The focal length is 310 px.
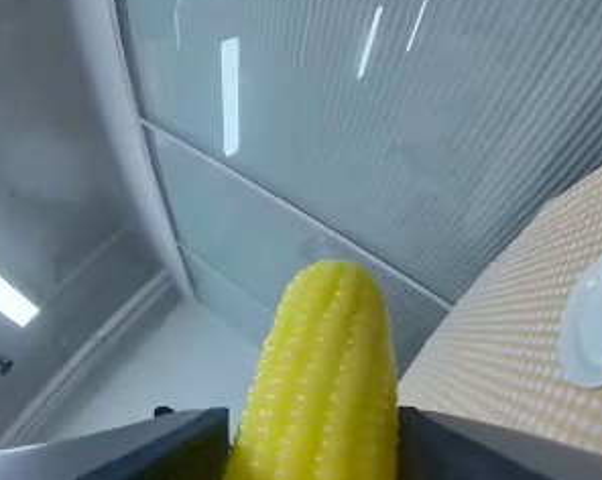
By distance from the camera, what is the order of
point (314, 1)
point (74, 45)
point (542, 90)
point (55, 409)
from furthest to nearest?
point (55, 409) > point (74, 45) > point (314, 1) > point (542, 90)

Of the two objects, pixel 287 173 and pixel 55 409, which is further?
pixel 55 409

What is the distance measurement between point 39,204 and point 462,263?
10.281 ft

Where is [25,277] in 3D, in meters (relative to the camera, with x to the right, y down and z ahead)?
(-2.657, 0.313, 2.378)

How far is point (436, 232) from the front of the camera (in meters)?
0.92

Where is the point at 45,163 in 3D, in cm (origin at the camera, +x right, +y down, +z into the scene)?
(-211.8, -66.9, 212.6)

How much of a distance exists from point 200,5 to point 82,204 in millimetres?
2540

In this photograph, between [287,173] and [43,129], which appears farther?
[43,129]

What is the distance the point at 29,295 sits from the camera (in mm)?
2473

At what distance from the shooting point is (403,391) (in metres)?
0.78

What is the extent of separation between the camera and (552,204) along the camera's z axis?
538mm

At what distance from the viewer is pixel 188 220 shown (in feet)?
6.50

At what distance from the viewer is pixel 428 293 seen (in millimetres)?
1094

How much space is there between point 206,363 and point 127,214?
66.53 inches

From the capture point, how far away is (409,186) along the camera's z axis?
34.29 inches

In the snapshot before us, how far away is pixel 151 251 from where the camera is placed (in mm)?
2961

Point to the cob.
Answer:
(312, 354)

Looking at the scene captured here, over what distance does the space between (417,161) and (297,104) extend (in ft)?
1.32
